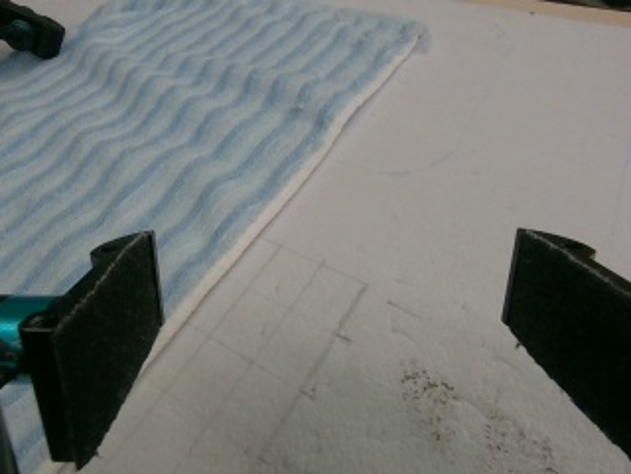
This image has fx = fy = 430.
How far from the camera would you say point [618, 322] is (m)? A rough figure will do.
0.07 m

How far from the camera would you say point [488, 85] is (m)? A rough figure will do.
0.25 m

How far from the camera would you say point [422, 364] is (m)? A rough figure will do.
0.14 m

How far from the camera would you say point [95, 224] is (m)? A rough figure will do.
0.19 m

How far from the camera would you say point [273, 429] is (m)? A rough figure will do.
0.13 m

How far from the camera would you say point [440, 411] is (m)? A rough figure will do.
0.13 m

Find the distance between point [26, 352] and the camera. Answer in m. A rough figure will do.
0.06 m

Between point [440, 411] and point [95, 224], how far is it (m)? A rough figure will do.
0.16 m

